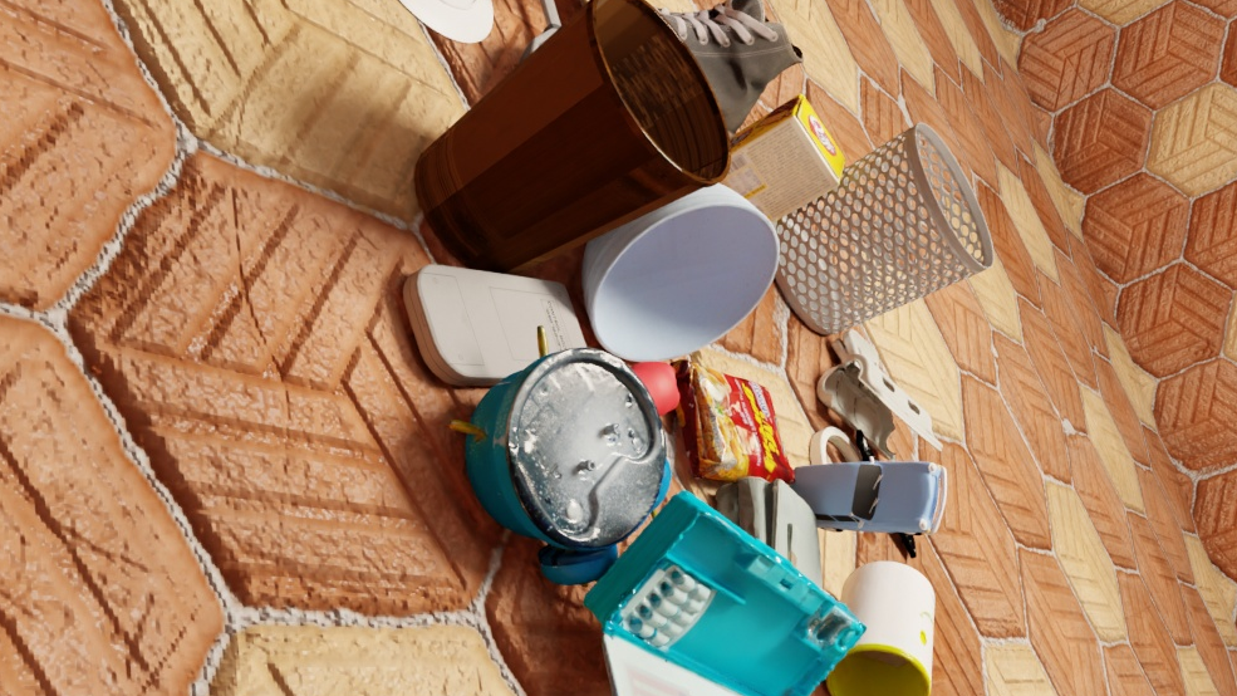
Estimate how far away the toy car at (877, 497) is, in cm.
93.0
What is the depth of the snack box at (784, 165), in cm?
113.0
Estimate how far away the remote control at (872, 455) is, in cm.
113.6
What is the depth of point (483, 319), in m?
0.72
